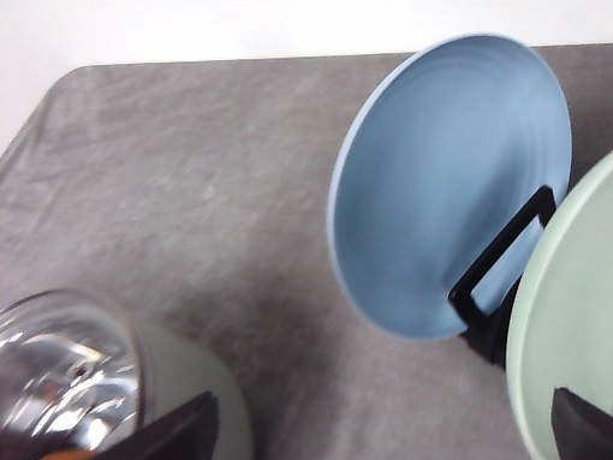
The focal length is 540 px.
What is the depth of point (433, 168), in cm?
36.3
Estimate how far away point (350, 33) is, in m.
0.618
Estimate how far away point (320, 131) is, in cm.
59.7
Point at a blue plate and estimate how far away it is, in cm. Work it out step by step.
Pixel: (456, 138)
Opposite edges: (352, 300), (535, 53)
Apparent size = sqrt((535 - 352)^2 + (300 - 53)^2) = 307 px
True size ≈ 18.8 cm
Distance = focal length * true size / apparent size = 540 * 18.8 / 307 = 33.1 cm
